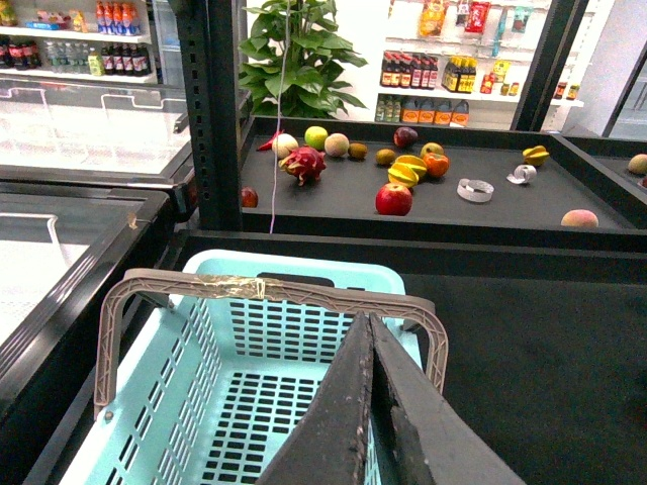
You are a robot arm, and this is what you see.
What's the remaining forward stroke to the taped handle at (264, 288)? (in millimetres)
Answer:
181 millimetres
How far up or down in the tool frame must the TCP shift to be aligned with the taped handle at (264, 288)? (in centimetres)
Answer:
12.1 centimetres down
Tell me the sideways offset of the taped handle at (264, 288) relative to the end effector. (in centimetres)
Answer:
5.7 centimetres to the left
